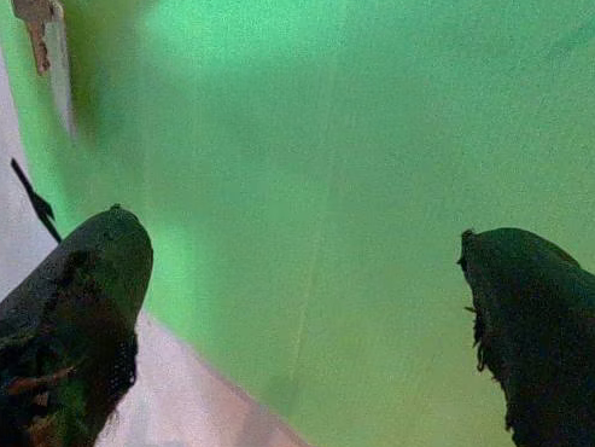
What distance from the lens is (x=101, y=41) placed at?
0.846 feet

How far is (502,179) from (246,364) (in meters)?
0.212

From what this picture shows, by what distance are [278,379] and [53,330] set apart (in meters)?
0.250

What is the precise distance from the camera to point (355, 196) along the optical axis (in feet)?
0.653

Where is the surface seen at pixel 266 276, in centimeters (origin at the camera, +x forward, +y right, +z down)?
(25.9, -1.7, 2.7)

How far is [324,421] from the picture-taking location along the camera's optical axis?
11.35 inches

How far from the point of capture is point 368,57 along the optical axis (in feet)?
0.552

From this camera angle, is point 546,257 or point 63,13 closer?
point 546,257

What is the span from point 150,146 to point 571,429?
0.246m

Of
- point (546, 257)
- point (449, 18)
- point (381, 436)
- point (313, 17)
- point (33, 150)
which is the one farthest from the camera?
point (33, 150)

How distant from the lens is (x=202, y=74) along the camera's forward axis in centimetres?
22.2

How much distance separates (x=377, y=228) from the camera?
0.199m

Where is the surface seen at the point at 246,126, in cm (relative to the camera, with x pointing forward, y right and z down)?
(21.9, -2.3, -4.4)

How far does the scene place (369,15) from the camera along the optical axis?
0.161 metres

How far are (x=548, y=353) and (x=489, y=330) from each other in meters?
0.016

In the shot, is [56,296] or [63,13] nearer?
[56,296]

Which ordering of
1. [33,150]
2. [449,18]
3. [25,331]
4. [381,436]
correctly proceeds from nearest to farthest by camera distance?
[25,331] → [449,18] → [381,436] → [33,150]

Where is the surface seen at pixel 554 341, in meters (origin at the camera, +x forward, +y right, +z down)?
(0.074, 0.037, 0.017)

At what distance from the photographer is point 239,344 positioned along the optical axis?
1.016ft

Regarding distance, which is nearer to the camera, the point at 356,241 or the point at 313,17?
the point at 313,17

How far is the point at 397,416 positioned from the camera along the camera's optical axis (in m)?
0.243

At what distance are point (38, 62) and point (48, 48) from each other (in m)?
0.016

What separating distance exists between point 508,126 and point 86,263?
12.9 cm
